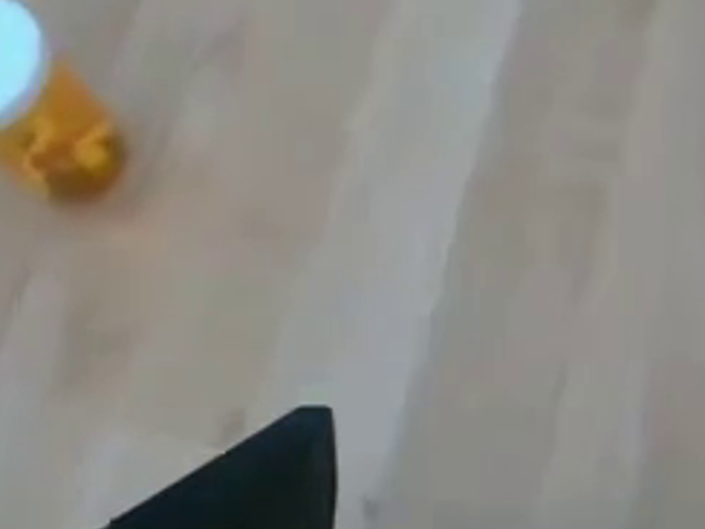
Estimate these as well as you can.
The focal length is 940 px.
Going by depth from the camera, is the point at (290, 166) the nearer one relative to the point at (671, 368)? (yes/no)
No
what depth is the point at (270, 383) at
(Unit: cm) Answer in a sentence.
That's 30.6 centimeters.
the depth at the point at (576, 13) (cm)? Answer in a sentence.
It's 33.0 centimeters away.
